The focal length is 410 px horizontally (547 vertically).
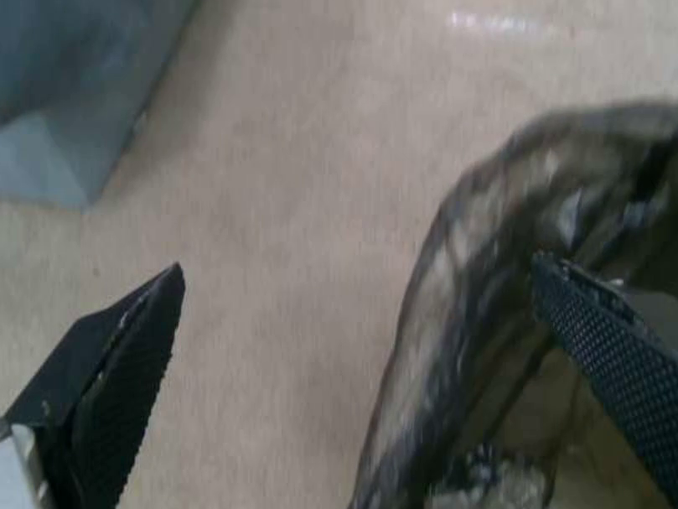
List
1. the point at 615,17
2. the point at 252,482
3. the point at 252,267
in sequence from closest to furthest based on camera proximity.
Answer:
the point at 252,482 → the point at 252,267 → the point at 615,17

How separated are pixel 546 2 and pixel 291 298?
1.677 feet

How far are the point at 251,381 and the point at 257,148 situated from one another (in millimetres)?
207

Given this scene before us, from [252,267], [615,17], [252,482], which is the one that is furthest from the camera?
[615,17]

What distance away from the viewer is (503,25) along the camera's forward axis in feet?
1.877

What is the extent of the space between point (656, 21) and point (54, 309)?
0.790 meters

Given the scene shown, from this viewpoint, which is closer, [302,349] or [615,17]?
[302,349]

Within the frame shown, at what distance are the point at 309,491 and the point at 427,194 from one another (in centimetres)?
24.9

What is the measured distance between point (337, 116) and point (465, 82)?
167mm

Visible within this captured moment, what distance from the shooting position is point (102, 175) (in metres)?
0.422

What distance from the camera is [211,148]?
17.94 inches

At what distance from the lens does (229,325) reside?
0.361 m

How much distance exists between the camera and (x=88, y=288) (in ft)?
1.221

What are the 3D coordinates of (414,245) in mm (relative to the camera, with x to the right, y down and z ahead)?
(74, -7, 410)

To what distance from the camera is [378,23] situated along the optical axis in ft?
1.859

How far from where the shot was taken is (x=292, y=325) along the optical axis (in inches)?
14.34

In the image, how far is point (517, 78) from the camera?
519mm

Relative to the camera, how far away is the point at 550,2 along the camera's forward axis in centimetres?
60.1

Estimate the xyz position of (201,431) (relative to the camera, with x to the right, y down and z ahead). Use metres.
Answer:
(-0.108, 0.105, 0.318)

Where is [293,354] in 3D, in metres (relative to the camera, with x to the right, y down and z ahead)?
(-0.039, 0.065, 0.353)

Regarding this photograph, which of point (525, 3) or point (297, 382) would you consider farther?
point (525, 3)

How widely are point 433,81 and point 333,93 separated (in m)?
0.125
